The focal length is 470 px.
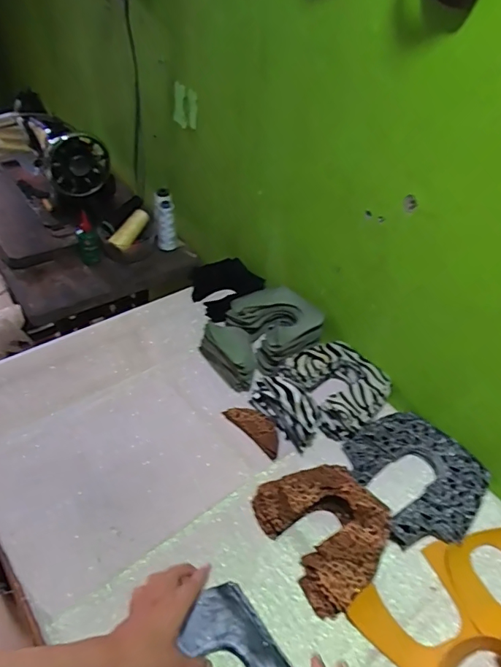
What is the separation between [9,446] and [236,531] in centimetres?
37.1

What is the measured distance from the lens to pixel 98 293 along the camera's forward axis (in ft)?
3.311

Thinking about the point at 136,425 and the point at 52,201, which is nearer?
the point at 136,425

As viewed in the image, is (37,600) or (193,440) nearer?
(37,600)

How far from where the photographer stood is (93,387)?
0.807 metres

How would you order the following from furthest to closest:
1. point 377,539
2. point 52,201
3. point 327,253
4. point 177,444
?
point 52,201, point 327,253, point 177,444, point 377,539

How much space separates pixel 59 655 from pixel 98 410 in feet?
1.291

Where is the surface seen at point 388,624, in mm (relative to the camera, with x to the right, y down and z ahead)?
(165, 350, 570)

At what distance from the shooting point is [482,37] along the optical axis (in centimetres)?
51.0

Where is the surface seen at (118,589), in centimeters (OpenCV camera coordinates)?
(-16.2, 31.4, 58.3)

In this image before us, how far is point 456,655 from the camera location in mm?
541

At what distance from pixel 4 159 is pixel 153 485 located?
3.830 feet

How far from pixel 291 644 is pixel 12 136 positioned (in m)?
1.435

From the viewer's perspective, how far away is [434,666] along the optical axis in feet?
1.769

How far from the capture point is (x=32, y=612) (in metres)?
0.558

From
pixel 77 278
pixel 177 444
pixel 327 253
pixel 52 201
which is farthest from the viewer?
pixel 52 201

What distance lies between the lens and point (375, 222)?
72.0 cm

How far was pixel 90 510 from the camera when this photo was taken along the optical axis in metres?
0.668

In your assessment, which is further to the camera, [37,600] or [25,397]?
[25,397]

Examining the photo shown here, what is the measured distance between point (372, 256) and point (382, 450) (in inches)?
12.19

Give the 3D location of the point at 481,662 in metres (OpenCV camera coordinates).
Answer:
(0.267, 0.382, 0.550)

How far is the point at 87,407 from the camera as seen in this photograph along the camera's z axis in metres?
0.786

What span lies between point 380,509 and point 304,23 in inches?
29.41
